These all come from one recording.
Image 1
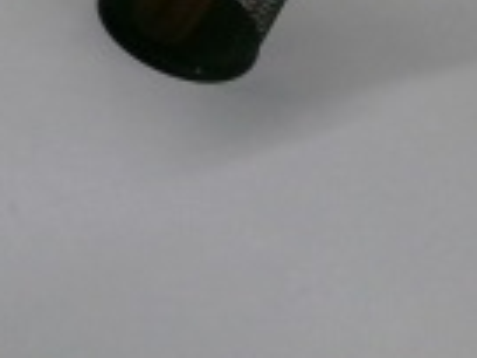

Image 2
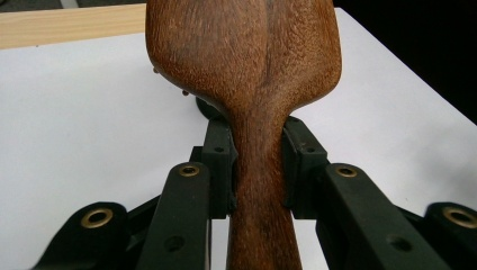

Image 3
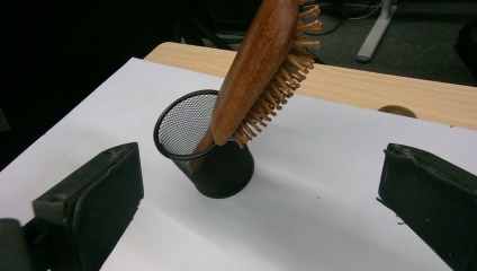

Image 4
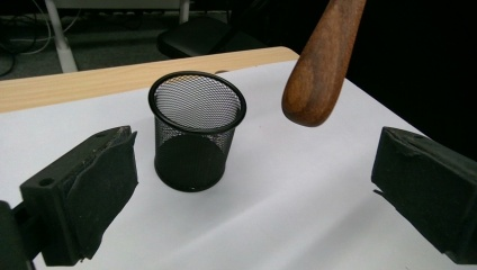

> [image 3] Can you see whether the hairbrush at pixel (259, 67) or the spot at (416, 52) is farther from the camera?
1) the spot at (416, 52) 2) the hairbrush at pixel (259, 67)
1
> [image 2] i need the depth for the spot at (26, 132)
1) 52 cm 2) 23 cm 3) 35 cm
2
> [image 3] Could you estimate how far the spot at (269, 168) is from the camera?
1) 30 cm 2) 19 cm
1
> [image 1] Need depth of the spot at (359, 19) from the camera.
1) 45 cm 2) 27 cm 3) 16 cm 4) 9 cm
1
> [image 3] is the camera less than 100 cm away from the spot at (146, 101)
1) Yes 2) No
1
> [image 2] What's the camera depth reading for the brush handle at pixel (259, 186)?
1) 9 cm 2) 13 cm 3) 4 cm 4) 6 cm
1
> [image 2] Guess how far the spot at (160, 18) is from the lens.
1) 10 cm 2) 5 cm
1
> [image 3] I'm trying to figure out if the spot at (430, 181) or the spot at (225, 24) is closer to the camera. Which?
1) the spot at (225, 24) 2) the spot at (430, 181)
2
